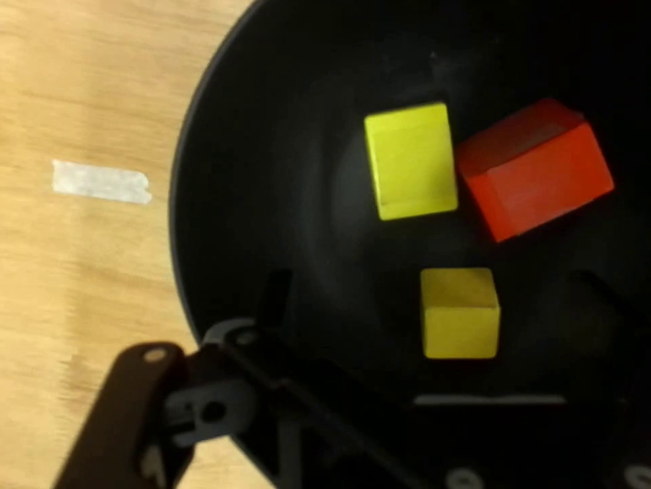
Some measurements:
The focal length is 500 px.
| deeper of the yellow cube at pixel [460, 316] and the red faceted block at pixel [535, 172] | yellow cube |
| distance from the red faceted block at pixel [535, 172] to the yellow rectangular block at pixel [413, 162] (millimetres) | 39 |
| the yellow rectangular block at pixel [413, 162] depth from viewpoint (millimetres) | 169 |
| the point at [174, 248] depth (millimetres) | 140 |
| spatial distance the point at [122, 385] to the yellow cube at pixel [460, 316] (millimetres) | 120 |
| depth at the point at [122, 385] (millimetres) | 98 |
